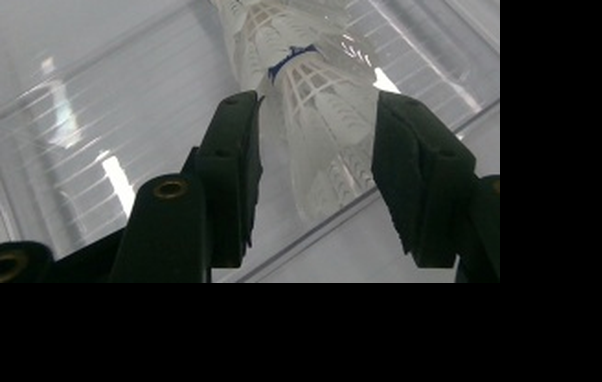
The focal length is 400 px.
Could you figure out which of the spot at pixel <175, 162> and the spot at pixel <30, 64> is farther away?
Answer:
It's the spot at pixel <30, 64>.
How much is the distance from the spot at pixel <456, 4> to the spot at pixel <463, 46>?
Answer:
26 mm
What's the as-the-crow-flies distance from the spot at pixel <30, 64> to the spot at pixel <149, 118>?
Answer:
Close to 87 mm.
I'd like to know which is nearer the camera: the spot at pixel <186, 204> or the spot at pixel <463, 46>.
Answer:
Should be the spot at pixel <186, 204>.
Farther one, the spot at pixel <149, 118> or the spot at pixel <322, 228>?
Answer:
I'd go with the spot at pixel <149, 118>.
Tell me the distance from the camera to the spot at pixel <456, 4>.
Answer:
I'd say 199 mm.
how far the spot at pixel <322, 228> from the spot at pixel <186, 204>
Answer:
Around 121 mm.
